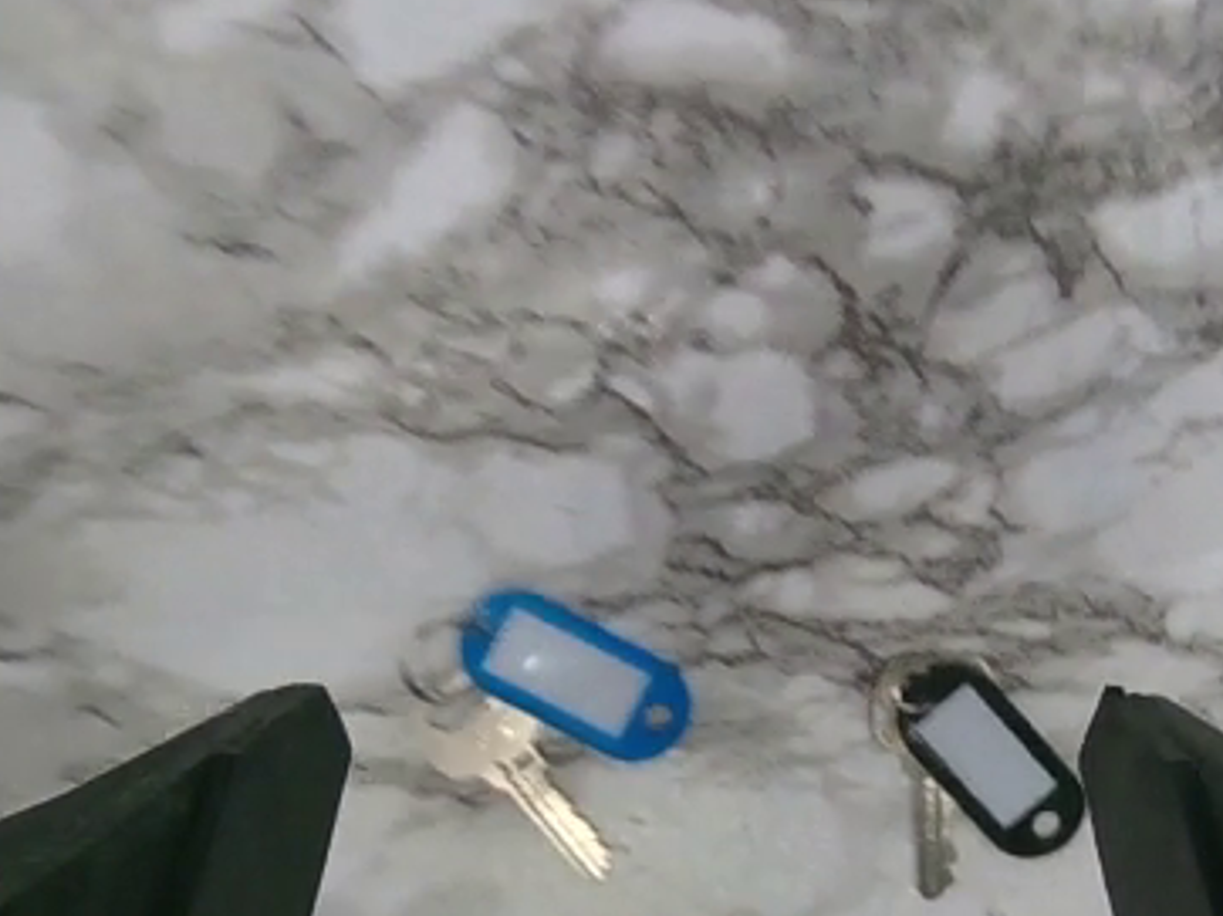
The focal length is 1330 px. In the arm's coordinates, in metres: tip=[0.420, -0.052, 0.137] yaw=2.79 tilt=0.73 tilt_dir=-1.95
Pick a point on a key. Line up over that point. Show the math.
Key: at (494, 752)
Spot straight below the gripper: (722, 568)
Gap right in the image ≈ -0.047 m
Gap up in the image ≈ -0.037 m
Image right, in the arm's axes = (cos(yaw), sin(yaw)) = (cos(2.79), sin(2.79)) = (-0.939, 0.344)
Image up, in the arm's axes = (-sin(yaw), cos(yaw)) = (-0.344, -0.939)
Move = gap right × image right + gap up × image up = -0.047 × (-0.939, 0.344) + (-0.037) × (-0.344, -0.939) = (0.057, 0.019) m
Target = tip + move = (0.420, -0.052) + (0.057, 0.019) = (0.477, -0.033) m
Distance to move = √(0.057² + 0.019²) = 0.060 m
Lined up already (within 0.02 m)? 0.060 ≥ 0.02, so no
